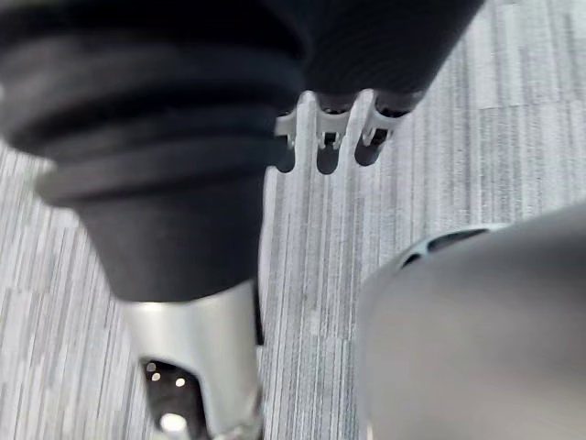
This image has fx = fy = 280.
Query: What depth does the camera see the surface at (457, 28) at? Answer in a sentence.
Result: The camera is separated from the surface at (457, 28) by 0.078 m.
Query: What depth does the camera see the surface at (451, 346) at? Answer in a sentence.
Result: The camera is separated from the surface at (451, 346) by 0.100 m.
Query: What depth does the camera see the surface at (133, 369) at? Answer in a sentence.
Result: The camera is separated from the surface at (133, 369) by 0.718 m.
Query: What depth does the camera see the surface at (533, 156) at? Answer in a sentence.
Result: The camera is separated from the surface at (533, 156) by 0.455 m.
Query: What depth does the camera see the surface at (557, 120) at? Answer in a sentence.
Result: The camera is separated from the surface at (557, 120) by 0.448 m.
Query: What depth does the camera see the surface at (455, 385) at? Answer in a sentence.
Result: The camera is separated from the surface at (455, 385) by 0.125 m.
